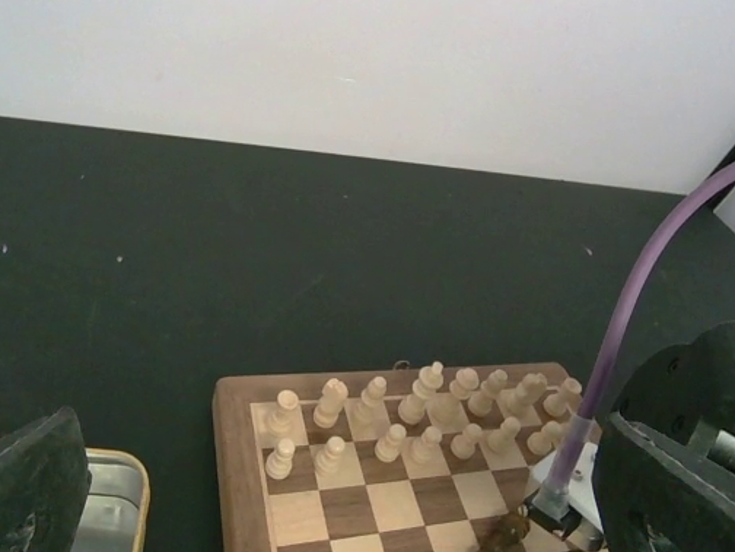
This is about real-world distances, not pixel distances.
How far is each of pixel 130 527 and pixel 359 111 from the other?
0.511m

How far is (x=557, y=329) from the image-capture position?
0.567 meters

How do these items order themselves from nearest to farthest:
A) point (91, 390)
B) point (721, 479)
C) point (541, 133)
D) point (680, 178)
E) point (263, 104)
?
point (721, 479) < point (91, 390) < point (263, 104) < point (541, 133) < point (680, 178)

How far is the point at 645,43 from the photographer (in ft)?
2.342

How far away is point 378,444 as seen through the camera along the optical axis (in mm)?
374

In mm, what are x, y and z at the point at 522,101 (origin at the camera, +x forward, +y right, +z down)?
(730, 198, -223)

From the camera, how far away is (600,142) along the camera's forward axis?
81.4 centimetres

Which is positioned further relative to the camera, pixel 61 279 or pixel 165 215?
pixel 165 215

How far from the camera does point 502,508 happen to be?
37.6cm

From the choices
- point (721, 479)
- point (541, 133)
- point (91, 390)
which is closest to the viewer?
point (721, 479)

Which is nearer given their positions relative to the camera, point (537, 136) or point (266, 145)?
point (266, 145)

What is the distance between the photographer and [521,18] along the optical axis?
645 millimetres

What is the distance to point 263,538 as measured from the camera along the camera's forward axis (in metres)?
0.317

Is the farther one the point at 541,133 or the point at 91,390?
the point at 541,133

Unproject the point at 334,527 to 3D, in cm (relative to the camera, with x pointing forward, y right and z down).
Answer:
(33.4, -1.9, 14.5)

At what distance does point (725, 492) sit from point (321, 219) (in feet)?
1.717

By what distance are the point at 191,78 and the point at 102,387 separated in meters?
0.361

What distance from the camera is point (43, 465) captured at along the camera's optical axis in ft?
0.266

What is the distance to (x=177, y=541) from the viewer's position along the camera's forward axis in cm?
32.5

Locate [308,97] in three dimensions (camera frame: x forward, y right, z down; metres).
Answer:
(0.648, -0.068, -0.206)

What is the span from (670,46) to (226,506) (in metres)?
0.743

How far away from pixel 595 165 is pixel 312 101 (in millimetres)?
443

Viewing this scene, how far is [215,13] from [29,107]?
0.719 ft
